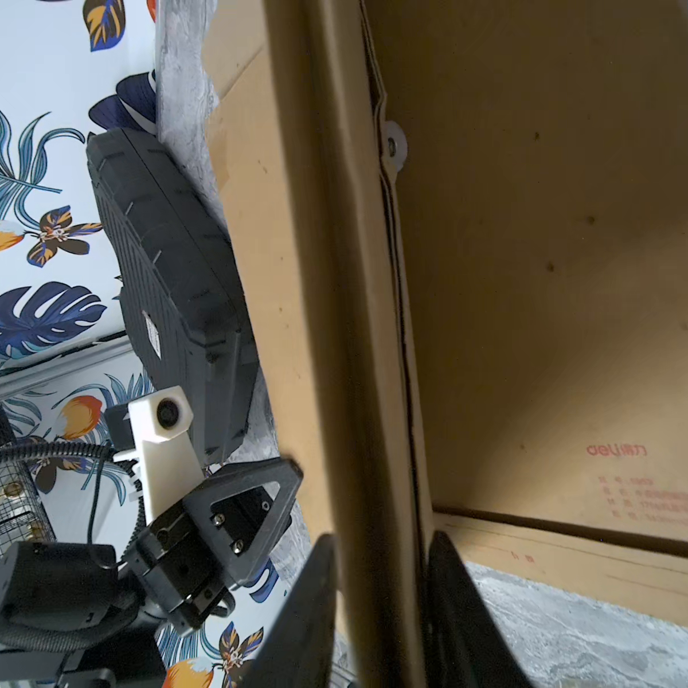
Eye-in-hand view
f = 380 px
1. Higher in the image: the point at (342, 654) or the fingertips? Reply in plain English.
In the image, the fingertips appear higher than the point at (342, 654).
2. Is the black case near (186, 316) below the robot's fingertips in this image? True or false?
False.
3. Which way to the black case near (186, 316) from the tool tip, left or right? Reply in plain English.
Easy: left.
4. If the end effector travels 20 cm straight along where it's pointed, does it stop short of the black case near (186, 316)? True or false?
True
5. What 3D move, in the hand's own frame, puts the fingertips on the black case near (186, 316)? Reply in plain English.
Go 18.5 cm to the left, 5.5 cm down and 26.0 cm forward.
